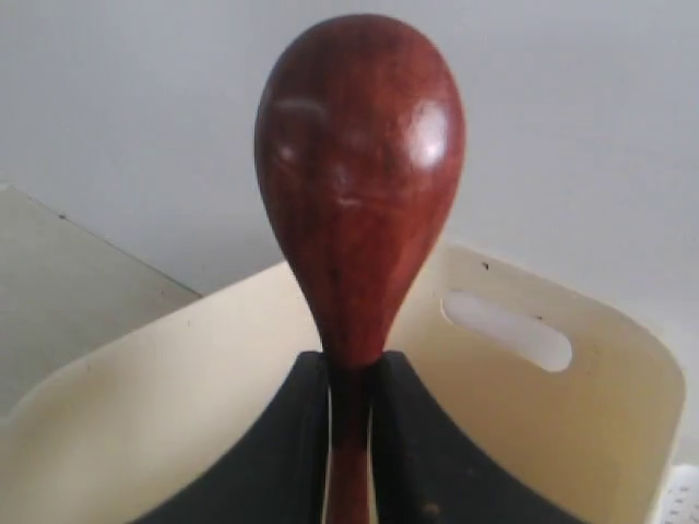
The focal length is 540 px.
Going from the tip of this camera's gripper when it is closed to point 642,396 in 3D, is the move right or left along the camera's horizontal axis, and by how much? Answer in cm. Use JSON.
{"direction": "right", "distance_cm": 12.7}

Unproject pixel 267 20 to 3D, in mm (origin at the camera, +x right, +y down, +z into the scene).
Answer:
(-50, -139, 341)

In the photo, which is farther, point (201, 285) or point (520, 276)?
point (201, 285)

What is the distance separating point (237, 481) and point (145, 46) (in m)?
0.42

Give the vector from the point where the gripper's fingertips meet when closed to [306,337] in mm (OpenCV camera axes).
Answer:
(-25, 21, 182)

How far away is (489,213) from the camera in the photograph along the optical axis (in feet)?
0.96

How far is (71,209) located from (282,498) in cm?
59.2

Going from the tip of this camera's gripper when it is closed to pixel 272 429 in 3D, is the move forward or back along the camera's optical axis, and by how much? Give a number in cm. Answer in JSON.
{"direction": "back", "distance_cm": 3.7}

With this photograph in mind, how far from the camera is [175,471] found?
0.841 ft

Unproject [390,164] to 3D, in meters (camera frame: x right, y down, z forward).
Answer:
(0.007, -0.013, 0.089)

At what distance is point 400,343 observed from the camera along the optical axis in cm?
34.4

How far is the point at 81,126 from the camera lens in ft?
1.69

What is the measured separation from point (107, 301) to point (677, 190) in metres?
0.43

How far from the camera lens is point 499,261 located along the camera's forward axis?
292 mm

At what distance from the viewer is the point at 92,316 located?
0.45 meters

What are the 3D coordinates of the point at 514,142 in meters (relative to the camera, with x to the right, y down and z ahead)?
(0.084, -0.049, 0.271)

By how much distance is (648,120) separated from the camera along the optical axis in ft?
0.76

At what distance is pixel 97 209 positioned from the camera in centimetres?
54.6

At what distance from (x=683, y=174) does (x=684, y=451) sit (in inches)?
5.50

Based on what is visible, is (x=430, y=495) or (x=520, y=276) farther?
(x=520, y=276)

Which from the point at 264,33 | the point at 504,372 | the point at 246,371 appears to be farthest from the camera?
the point at 264,33

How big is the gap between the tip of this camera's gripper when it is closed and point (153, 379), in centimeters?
13.8

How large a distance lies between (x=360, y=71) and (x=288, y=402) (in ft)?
0.19

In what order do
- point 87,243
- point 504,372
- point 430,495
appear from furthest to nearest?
point 87,243
point 504,372
point 430,495

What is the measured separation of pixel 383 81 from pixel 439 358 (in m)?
0.27

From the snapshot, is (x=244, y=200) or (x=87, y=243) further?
(x=87, y=243)

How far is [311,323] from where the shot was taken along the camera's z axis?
302 millimetres
